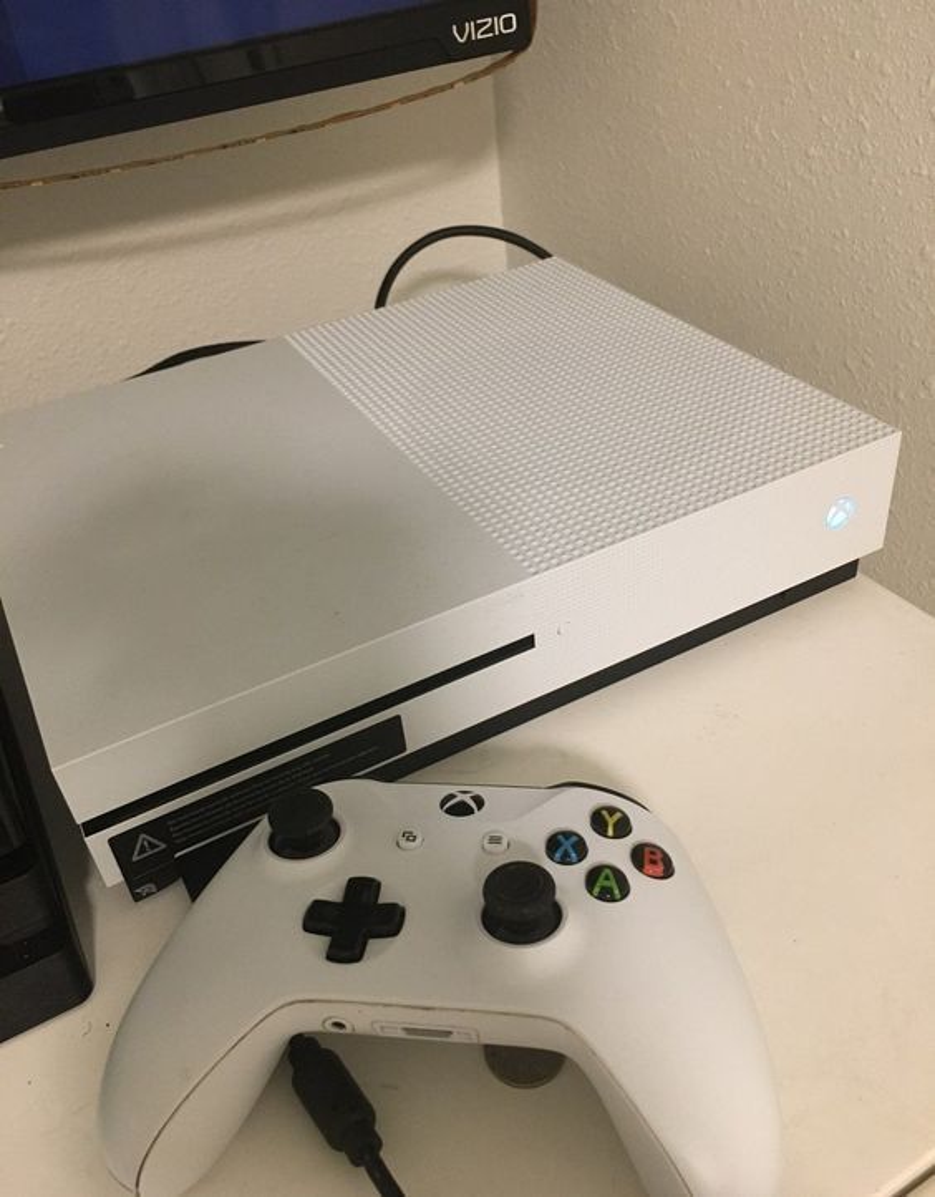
**Question:** Distance from the white game controller seen at <455, 970> to the d-pad seen at <353, 920>, in mm?
**Answer:** 27 mm.

**Question:** Pick the farther one: the white game controller or point <332, 758>.
**Answer:** Point <332, 758>.

**Question:** depth of the d-pad
Give it in mm.
**Answer:** 389 mm.

**Question:** which of point <266, 372> and point <829, 785> does the camera see from farther away
**Answer:** Point <266, 372>.

**Question:** How far do you reckon point <829, 785> is from point <266, 372>, in mm?
**Answer:** 242 mm.

**Question:** Looking at this photo, what's the depth of point <824, 819>, in mm?
**Answer:** 459 mm.

